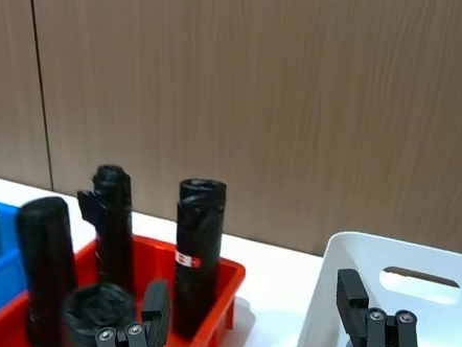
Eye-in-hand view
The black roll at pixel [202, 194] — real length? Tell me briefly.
That's around 16.3cm.

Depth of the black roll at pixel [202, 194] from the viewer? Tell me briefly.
Close to 38.7cm.

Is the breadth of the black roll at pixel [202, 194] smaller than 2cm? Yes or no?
no

